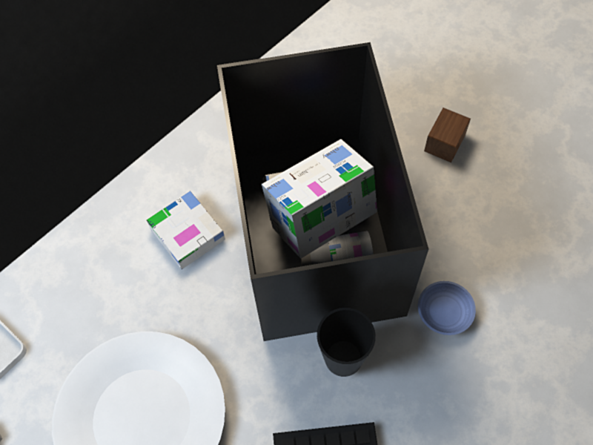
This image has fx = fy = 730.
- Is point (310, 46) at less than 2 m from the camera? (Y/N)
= Y
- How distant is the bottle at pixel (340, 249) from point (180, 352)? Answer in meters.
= 0.256
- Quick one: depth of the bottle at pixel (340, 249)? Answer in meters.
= 1.008
